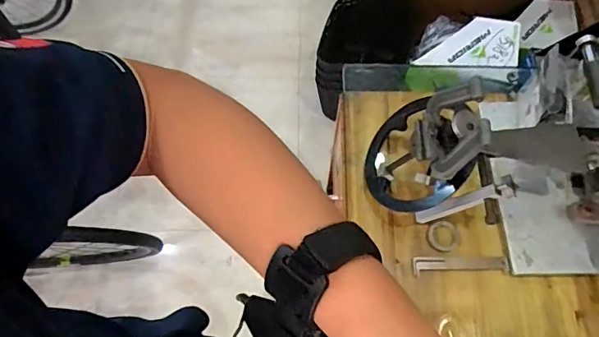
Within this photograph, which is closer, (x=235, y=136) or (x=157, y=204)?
(x=235, y=136)

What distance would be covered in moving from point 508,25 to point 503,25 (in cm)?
1.9

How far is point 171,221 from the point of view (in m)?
1.515

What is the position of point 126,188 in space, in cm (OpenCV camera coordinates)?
(-55.6, 6.5, 150.1)

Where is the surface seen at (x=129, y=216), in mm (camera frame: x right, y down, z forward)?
(-560, 158, 1534)

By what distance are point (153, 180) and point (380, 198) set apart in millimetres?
986

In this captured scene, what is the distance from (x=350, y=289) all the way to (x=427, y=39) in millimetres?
1288

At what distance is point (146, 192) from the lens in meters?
1.501

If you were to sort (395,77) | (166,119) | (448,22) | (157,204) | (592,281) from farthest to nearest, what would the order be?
(157,204), (448,22), (395,77), (592,281), (166,119)

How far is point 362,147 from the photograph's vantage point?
0.755 metres

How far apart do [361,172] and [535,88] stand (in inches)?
11.66

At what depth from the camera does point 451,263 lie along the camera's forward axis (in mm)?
672

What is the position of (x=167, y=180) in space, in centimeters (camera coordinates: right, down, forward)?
(-8.7, 0.8, 30.8)

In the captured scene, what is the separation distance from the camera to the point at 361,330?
0.221m

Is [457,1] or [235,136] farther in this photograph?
[457,1]

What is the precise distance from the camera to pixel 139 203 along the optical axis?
59.90 inches

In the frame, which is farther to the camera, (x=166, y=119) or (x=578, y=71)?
(x=578, y=71)

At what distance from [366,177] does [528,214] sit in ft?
0.810

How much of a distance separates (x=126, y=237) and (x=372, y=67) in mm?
624

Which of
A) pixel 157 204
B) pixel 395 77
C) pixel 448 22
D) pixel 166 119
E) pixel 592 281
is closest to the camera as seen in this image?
pixel 166 119

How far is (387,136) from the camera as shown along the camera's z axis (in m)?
0.760

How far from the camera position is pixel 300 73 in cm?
190.1

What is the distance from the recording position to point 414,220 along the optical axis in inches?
27.29
